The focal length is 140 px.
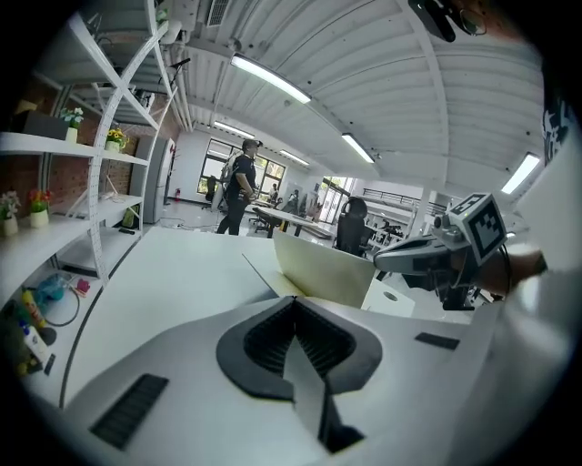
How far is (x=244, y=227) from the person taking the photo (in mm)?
3614

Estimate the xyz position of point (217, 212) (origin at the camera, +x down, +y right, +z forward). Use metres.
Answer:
(-0.613, -2.409, 4.101)

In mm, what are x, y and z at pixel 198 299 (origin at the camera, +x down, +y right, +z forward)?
(119, -163, 197)

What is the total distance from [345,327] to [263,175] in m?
5.650

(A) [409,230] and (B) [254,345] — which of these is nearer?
(B) [254,345]

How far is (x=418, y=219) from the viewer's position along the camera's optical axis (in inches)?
117.00

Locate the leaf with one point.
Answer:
(323, 268)

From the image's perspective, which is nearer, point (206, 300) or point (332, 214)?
point (206, 300)

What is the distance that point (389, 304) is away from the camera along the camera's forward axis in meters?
0.346

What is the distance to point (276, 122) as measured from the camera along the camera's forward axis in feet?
9.742

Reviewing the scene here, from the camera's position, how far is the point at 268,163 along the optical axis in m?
5.031

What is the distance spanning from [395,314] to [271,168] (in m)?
5.626

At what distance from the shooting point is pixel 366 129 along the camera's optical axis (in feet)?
7.236

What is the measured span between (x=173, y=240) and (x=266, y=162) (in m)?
5.454

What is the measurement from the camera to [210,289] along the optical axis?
230 millimetres

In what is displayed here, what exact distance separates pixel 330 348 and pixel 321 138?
4121 mm

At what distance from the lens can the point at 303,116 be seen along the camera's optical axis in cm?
249.6

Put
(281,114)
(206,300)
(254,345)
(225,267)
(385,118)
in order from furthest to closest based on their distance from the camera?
(281,114)
(385,118)
(225,267)
(206,300)
(254,345)
